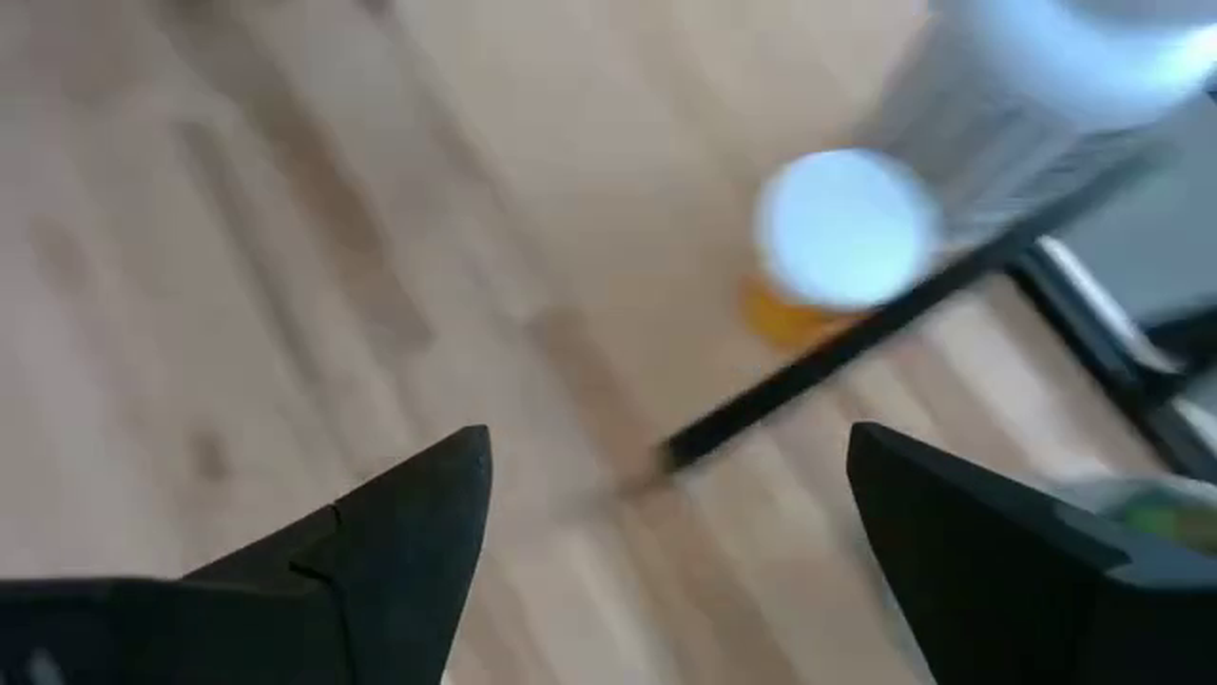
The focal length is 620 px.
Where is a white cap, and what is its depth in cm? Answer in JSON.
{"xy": [847, 212], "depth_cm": 16.6}
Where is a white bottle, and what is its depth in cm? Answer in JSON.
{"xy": [1037, 84], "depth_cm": 14.3}
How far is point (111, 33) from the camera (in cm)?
41.7
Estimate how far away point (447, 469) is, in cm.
8.5
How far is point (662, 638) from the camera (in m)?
0.335
